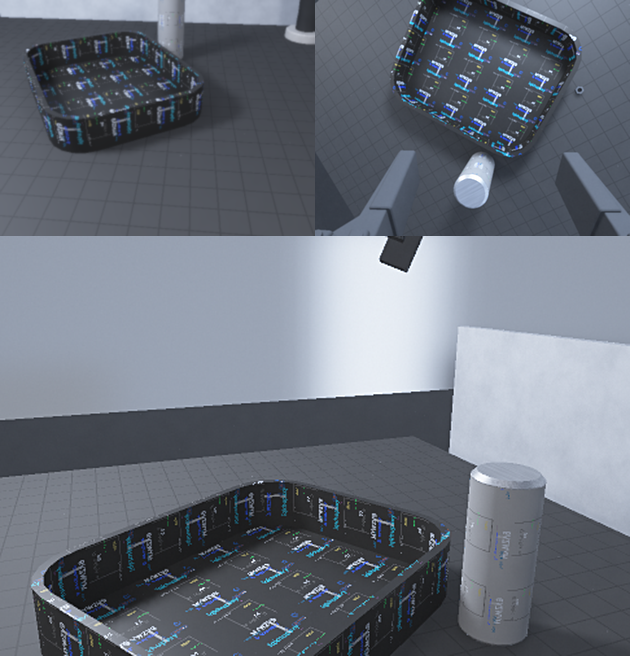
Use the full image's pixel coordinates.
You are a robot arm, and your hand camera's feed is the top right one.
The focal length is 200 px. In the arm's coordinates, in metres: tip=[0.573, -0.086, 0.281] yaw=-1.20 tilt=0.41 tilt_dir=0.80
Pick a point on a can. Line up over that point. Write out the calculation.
Can: pixel (475, 181)
Going straight down, the gripper lands at: (502, 119)
Error right in the image: about -0.034 m
Error up in the image: about -0.078 m
Image right, in the arm's axes = (cos(yaw), sin(yaw)) = (cos(-1.20), sin(-1.20)) = (0.362, -0.932)
Image up, in the arm's axes = (-sin(yaw), cos(yaw)) = (0.932, 0.362)
Move = error right * image right + error up * image up = -0.034 * (0.362, -0.932) + (-0.078) * (0.932, 0.362) = (-0.085, 0.003) m
New position = tip + move = (0.573, -0.086) + (-0.085, 0.003) = (0.488, -0.083) m
Length of the move = sqrt((-0.085)^2 + 0.003^2) = 0.085 m
Lined up before moving (within 0.02 m)? 0.085 >= 0.02, so no
